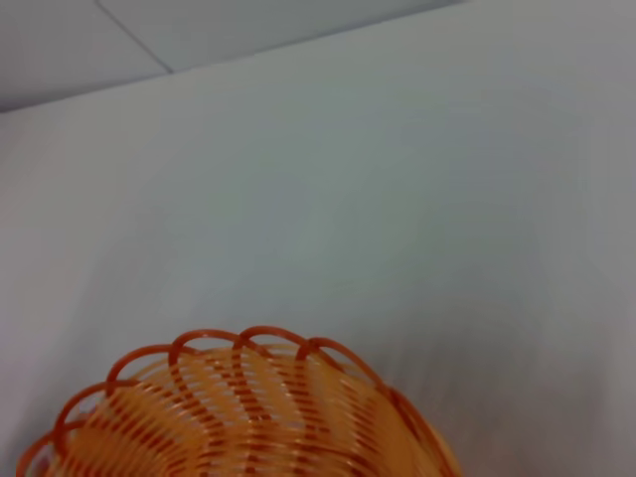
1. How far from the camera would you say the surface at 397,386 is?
~11.2 inches.
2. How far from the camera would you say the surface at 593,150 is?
~11.2 inches.
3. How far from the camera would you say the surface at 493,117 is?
~12.9 inches.
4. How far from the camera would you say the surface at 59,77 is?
~25.1 inches.
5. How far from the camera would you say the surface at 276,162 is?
~16.3 inches.
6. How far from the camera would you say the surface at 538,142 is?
~12.0 inches.
